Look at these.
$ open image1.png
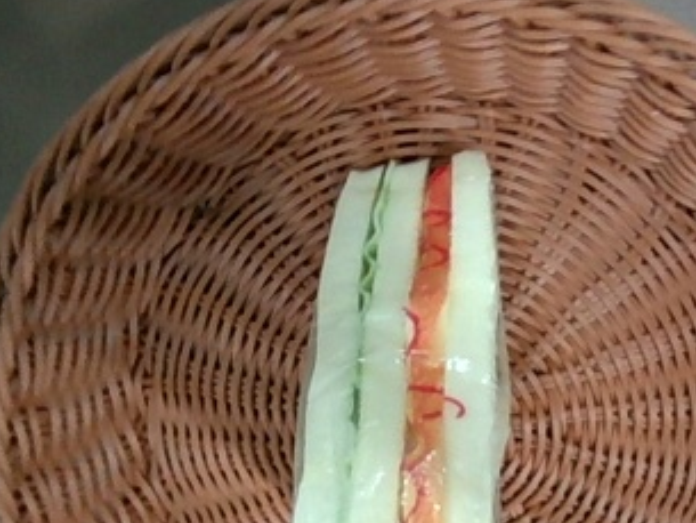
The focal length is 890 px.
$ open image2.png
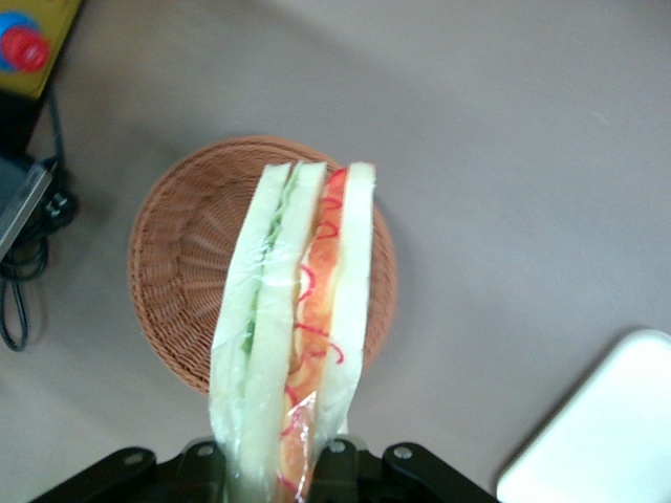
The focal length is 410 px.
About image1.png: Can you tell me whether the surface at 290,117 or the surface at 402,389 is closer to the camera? Looks like the surface at 402,389.
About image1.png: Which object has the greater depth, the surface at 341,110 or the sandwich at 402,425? The surface at 341,110, I'd say.
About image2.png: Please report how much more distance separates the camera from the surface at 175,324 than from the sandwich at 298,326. By about 33.4 centimetres.
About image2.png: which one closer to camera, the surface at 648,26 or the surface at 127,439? The surface at 648,26 is nearer.
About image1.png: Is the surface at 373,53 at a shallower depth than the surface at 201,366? yes
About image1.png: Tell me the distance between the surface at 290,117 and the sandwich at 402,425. Roughly 11.9 centimetres.
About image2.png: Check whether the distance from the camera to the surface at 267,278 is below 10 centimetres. no
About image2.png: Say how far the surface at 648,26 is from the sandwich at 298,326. Looks like 47.0 centimetres.
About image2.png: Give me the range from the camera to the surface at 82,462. The camera is 55.5 centimetres from the surface at 82,462.
